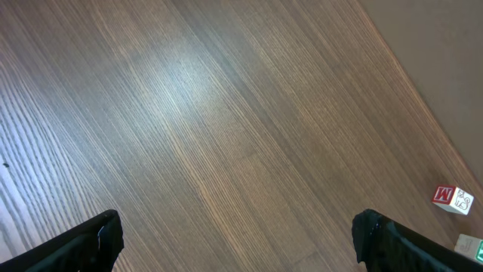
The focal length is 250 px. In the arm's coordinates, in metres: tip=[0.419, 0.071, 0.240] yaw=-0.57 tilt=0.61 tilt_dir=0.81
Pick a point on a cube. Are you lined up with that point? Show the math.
Cube: pixel (451, 199)
Where the gripper would land if it went straight down: (218, 186)
Offset right in the picture ≈ 0.333 m
Offset up in the picture ≈ -0.017 m
Picture right, in the arm's axes = (cos(yaw), sin(yaw)) = (cos(-0.57), sin(-0.57)) = (0.842, -0.540)
Picture up, in the arm's axes = (-sin(yaw), cos(yaw)) = (0.540, 0.842)
Move = offset right × picture right + offset up × picture up = 0.333 × (0.842, -0.540) + (-0.017) × (0.540, 0.842) = (0.271, -0.194) m
New position = tip + move = (0.419, 0.071) + (0.271, -0.194) = (0.690, -0.123) m
Distance to move = √(0.271² + (-0.194)²) = 0.333 m
Lined up (within 0.02 m)? 0.333 ≥ 0.02, so no
